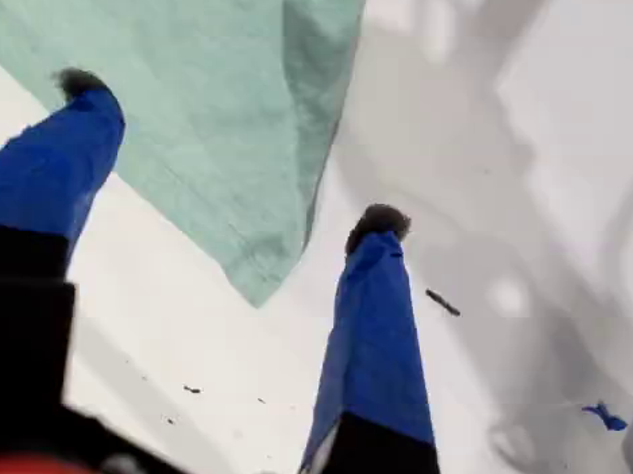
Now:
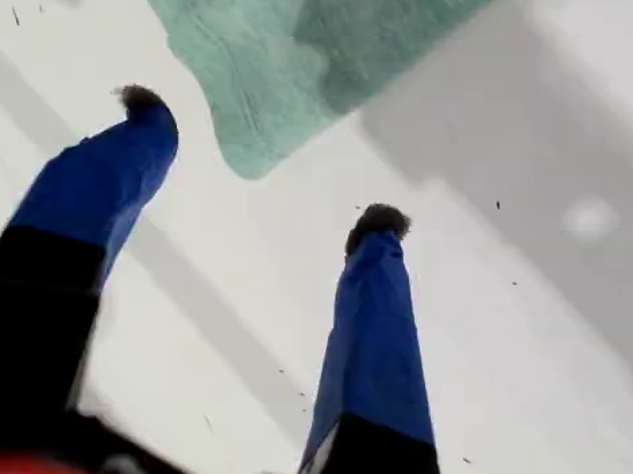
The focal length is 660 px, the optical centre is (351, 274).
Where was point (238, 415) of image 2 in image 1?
[89, 377]
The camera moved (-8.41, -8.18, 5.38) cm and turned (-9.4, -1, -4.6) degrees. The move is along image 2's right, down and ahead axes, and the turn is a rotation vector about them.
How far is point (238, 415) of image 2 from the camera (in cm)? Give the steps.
In image 1: (89, 377)
Lens distortion: small
Corrected for the turn = (89, 377) rotated by (9.4, 1, 4.6) degrees = (102, 247)
Shift in y = 247 - 415 = -168 px
Pixels from centre = 247 - 274 = -27 px
Depth = (focal length * move down - pixels from centre * move ahead) / shift = (660 * (-8.18) - (-27) * 5.38) / (-168) = (-5398.8 - (-145.26)) / (-168) = -5253.54 / (-168) = 31.3 cm
